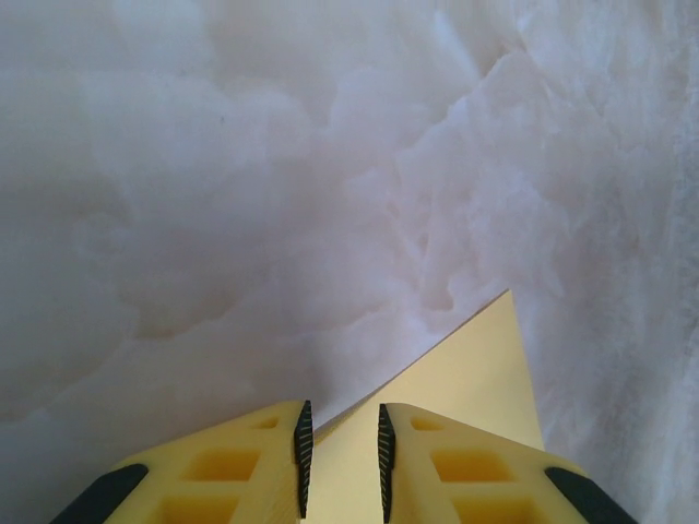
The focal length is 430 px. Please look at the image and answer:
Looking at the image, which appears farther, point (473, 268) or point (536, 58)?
point (536, 58)

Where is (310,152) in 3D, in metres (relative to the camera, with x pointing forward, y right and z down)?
(0.098, -0.007, -0.026)

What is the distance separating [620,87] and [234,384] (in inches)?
8.88

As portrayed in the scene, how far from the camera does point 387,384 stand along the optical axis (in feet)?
0.372

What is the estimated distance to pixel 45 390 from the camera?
0.068m

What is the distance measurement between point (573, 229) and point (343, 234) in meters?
0.121

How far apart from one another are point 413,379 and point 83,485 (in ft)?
0.261

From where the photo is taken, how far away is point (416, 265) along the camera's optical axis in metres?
0.120

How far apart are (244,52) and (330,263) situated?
4.9 cm

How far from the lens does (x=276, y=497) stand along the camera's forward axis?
62 mm

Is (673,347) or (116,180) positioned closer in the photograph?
(116,180)

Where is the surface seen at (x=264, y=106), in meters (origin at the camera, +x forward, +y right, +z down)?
(0.091, -0.016, -0.034)

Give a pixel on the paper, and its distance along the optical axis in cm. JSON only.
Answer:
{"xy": [472, 371], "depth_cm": 13.6}

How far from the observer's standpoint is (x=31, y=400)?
0.067 meters

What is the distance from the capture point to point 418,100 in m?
0.119

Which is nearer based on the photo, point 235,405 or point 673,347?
point 235,405

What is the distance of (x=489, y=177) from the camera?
0.460 feet

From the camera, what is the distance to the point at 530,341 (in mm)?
157
